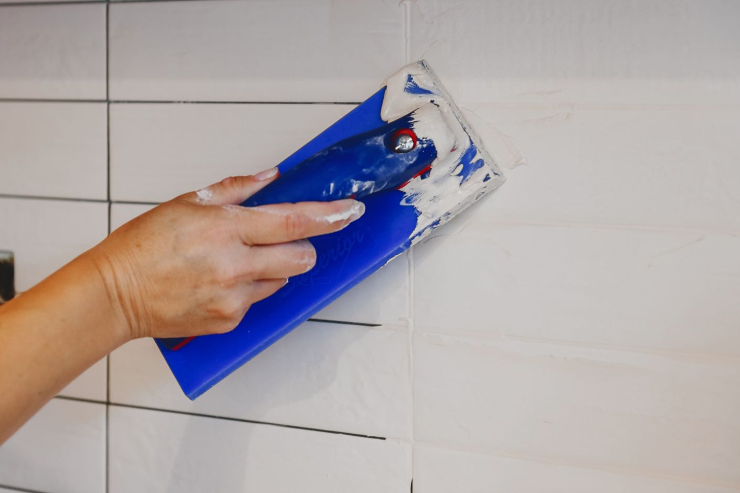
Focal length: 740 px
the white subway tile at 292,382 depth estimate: 63.2 centimeters
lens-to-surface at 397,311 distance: 60.5 centimeters
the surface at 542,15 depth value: 55.7 centimeters
